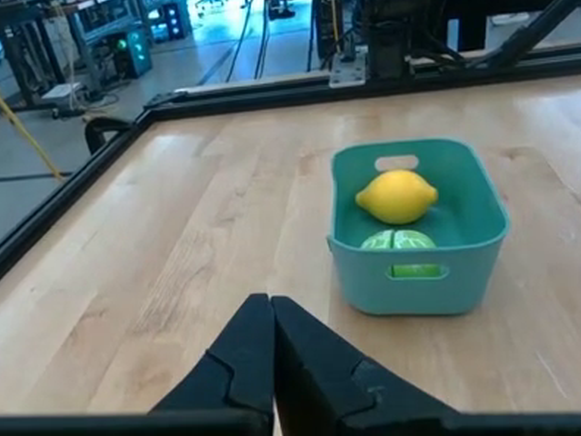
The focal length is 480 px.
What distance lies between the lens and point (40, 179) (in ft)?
8.765

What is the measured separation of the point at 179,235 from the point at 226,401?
1.262ft

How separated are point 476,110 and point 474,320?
361 mm

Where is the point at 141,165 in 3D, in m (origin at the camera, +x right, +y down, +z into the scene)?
(-0.190, -0.067, 0.591)

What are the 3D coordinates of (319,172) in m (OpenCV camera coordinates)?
(0.028, -0.047, 0.508)

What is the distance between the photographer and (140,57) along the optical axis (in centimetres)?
413.9

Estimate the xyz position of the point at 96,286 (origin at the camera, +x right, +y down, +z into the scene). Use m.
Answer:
(-0.162, 0.057, 0.378)

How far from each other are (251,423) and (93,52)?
4442 mm

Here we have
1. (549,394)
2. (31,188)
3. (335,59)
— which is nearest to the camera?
(549,394)

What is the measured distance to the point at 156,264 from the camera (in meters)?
0.396

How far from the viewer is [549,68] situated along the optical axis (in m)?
0.650

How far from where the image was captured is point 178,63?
13.816 ft

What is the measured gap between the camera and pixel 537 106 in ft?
1.891

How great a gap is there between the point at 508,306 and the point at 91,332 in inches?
11.10

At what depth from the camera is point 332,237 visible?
29.5 centimetres

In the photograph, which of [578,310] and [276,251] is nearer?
[578,310]

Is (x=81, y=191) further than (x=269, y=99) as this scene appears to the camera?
No

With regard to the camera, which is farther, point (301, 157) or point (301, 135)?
point (301, 135)

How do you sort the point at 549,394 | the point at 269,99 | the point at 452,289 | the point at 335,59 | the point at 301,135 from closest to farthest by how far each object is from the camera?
the point at 549,394, the point at 452,289, the point at 301,135, the point at 269,99, the point at 335,59

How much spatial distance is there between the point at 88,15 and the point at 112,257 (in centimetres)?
416.4

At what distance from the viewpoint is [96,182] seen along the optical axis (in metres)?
0.564

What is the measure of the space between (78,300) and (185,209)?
148mm

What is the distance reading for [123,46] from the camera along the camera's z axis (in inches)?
158.99
